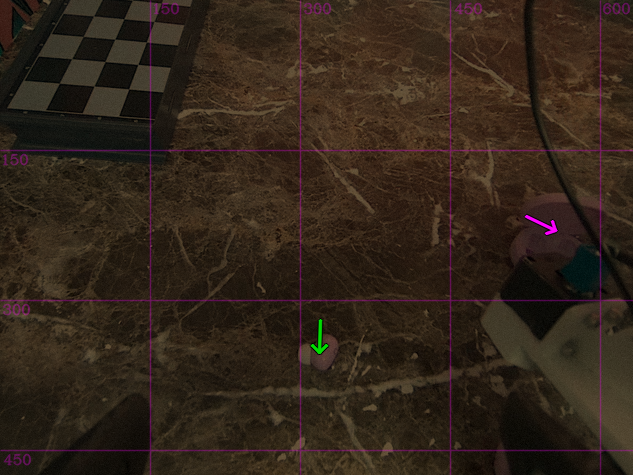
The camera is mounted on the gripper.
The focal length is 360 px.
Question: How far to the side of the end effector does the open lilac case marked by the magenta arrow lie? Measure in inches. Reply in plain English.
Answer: 7.5 inches to the right to line up with the open lilac case marked by the magenta arrow.

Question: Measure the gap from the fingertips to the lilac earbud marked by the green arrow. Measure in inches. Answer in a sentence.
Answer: The gap is 5.7 inches.

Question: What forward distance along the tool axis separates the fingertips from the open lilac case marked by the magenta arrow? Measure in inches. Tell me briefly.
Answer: Around 7.2 inches forward.

